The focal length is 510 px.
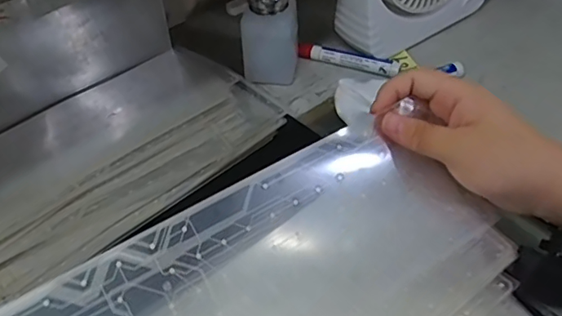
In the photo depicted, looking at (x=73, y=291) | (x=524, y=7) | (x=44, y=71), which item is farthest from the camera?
(x=524, y=7)

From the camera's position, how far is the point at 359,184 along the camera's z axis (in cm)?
37.0

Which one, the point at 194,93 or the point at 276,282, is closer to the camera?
the point at 276,282

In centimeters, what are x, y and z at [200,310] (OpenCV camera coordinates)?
(-5.1, 9.5, 32.2)

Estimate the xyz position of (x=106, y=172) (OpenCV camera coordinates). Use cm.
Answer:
(-14.9, 1.3, 42.8)

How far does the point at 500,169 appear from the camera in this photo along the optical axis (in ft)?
1.155

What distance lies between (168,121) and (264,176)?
0.156 metres

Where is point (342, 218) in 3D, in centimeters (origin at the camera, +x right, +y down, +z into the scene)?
(4.2, 4.2, 36.0)

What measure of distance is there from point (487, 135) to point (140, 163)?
0.276m

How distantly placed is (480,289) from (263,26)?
0.314m

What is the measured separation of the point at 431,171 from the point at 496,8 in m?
0.357

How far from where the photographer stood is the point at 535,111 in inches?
20.91

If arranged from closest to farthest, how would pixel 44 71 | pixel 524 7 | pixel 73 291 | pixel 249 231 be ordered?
1. pixel 73 291
2. pixel 249 231
3. pixel 44 71
4. pixel 524 7

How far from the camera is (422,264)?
14.11 inches

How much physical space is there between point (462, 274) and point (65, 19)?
1.306 feet

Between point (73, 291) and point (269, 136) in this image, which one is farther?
point (269, 136)

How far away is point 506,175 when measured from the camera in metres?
0.351

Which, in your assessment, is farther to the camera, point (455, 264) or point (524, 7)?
point (524, 7)

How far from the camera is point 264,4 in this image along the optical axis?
0.501 meters

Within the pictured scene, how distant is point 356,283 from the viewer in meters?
0.344

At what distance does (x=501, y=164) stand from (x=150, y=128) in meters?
0.289

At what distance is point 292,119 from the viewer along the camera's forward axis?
518 mm

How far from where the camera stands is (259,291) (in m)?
0.334
